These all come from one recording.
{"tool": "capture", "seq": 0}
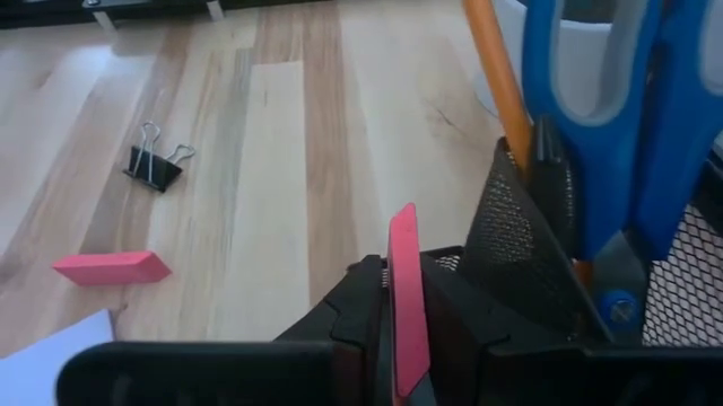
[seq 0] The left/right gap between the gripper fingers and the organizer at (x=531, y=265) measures 3.7 cm right.
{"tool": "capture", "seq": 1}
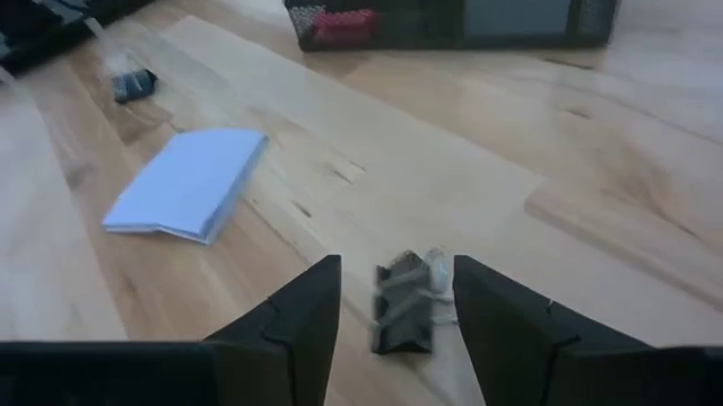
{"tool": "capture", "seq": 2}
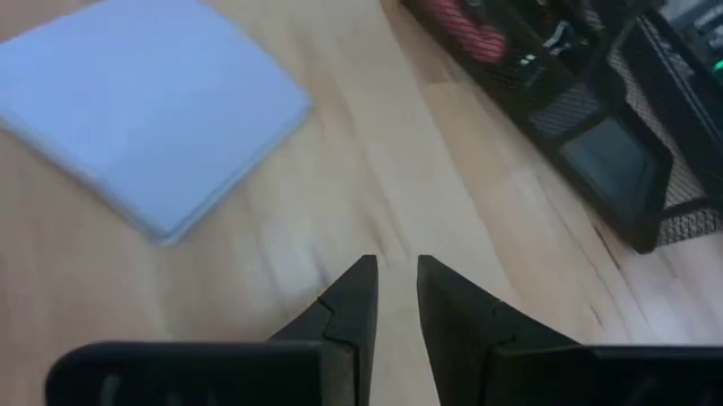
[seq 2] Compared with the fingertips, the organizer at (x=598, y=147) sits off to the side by 13.8 cm right.
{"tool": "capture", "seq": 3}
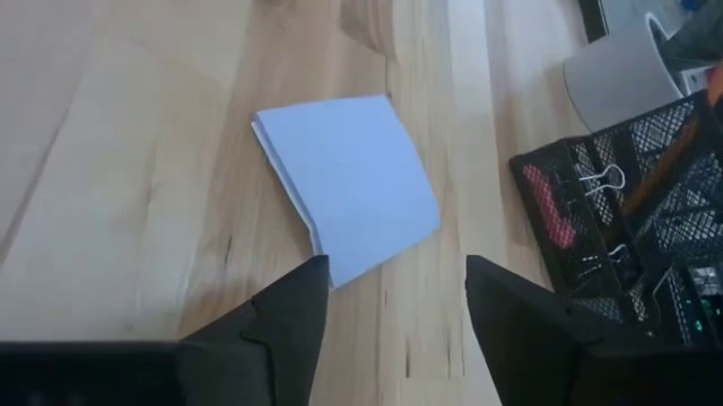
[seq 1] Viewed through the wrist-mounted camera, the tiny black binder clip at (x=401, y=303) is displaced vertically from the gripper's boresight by 2.1 cm down.
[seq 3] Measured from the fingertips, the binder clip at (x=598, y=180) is 22.2 cm away.
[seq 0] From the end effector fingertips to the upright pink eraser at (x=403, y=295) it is 1.7 cm.
